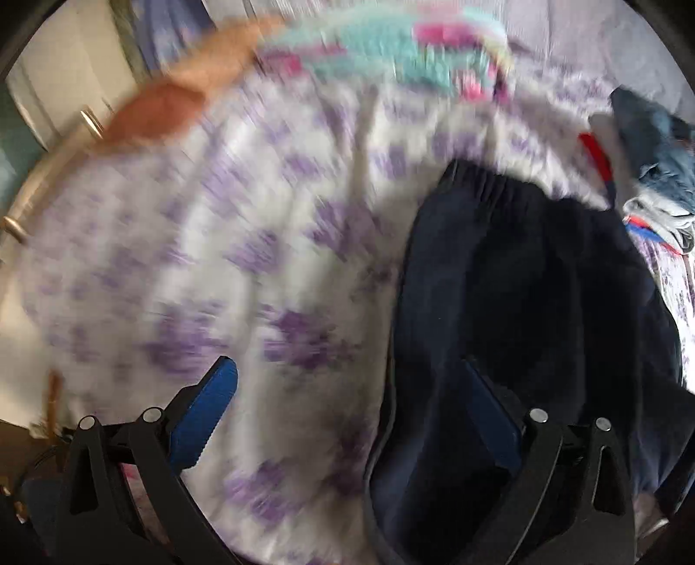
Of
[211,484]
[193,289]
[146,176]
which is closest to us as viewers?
[211,484]

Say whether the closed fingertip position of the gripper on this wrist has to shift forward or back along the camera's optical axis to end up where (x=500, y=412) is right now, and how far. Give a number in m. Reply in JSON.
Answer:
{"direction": "back", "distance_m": 0.062}

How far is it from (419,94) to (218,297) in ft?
1.176

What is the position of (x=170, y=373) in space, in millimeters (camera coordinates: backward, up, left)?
(-152, -61, 123)

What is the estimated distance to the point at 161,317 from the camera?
0.560 ft

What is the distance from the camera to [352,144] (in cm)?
24.8

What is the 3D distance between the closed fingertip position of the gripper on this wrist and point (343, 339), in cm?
3.3

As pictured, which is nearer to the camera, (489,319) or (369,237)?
(489,319)

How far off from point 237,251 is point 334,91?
0.280 metres

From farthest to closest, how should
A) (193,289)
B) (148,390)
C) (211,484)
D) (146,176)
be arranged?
(146,176), (193,289), (148,390), (211,484)

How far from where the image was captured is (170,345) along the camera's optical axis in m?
0.161

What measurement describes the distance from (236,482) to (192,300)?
0.134 meters

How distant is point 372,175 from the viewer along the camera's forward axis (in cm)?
22.6

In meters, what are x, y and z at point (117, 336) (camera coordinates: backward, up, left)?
(-0.170, -0.044, 0.201)

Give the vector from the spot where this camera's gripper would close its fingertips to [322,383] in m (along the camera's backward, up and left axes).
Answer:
(-0.021, -0.023, 0.013)

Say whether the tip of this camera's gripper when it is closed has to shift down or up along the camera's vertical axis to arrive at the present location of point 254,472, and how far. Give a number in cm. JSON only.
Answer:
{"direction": "down", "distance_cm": 7.6}

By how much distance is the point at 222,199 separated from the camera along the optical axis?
0.228 meters

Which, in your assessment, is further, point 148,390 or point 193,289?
point 193,289

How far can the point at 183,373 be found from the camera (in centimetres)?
15.3

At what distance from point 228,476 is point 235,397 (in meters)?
0.054

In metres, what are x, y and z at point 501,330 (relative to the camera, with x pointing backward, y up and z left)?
(-0.144, -0.027, -0.097)

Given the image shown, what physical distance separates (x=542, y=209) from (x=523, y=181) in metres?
0.033

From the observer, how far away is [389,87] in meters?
0.302

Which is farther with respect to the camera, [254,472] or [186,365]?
[186,365]

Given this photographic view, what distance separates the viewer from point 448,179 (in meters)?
0.193

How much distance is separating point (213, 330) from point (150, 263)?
0.357 ft

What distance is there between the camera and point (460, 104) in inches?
10.94
